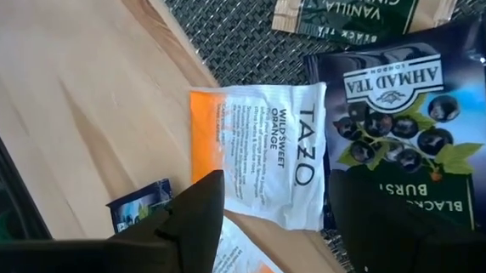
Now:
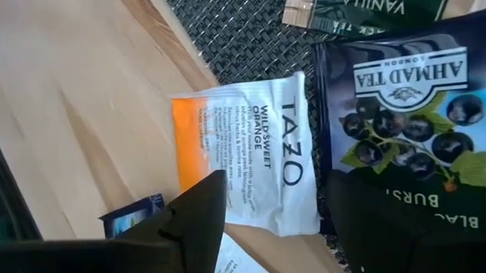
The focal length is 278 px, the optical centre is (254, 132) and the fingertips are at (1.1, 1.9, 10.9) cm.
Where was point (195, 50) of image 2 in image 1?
[193, 48]
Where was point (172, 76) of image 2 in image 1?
[172, 73]
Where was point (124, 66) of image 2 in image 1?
[126, 64]
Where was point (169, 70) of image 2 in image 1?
[169, 67]
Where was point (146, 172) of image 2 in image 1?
[150, 162]
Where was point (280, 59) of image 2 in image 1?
[270, 56]
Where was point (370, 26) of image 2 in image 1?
[351, 30]
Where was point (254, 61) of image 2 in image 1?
[246, 58]
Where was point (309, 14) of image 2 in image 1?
[296, 21]
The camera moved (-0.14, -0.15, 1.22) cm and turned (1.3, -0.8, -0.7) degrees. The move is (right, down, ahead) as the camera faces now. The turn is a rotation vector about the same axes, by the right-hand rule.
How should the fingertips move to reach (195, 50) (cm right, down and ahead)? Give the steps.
In image 1: (193, 48)
Lens distortion: small
Without the rotation = (193, 48) rotated by (-1.3, 0.8, 0.7) degrees = (198, 54)
Parallax in y = 54 - 50 = 4 px, too small to triangulate
Depth ≈ 13.6 cm
Right of the camera = (x - centre x) · depth / focal length = (195 - 254) · 13.6 / 278 = -2.9 cm
Down from the camera = (y - centre y) · depth / focal length = (50 - 132) · 13.6 / 278 = -4.0 cm
From the fingertips = (right, down, depth) - fingertips = (-2.9, -4.0, 13.6) - (1.1, 1.9, 10.9) = (-4.0, -5.9, 2.7) cm
Would closing now pinch that exact spot? no
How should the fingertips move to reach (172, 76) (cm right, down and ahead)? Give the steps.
In image 1: (172, 73)
Lens distortion: small
Without the rotation = (172, 73) rotated by (-1.3, 0.8, 0.7) degrees = (177, 79)
Parallax in x = 177 - 172 = 5 px, too small to triangulate
Depth ≈ 14.6 cm
Right of the camera = (x - centre x) · depth / focal length = (172 - 254) · 14.6 / 278 = -4.3 cm
Down from the camera = (y - centre y) · depth / focal length = (76 - 132) · 14.6 / 278 = -2.9 cm
From the fingertips = (right, down, depth) - fingertips = (-4.3, -2.9, 14.6) - (1.1, 1.9, 10.9) = (-5.4, -4.8, 3.7) cm
Would closing now pinch that exact spot? no
